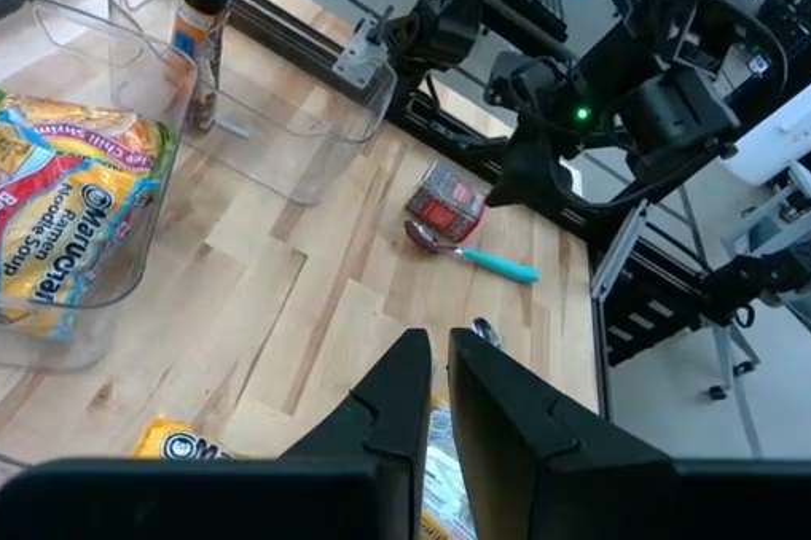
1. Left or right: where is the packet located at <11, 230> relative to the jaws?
Left.
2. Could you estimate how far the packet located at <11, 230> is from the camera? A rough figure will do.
319 mm.
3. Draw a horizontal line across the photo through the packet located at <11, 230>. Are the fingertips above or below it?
Below.
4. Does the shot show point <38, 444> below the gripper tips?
Yes.
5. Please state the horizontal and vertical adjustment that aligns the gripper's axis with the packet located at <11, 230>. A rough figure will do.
249 mm to the left and 37 mm down.
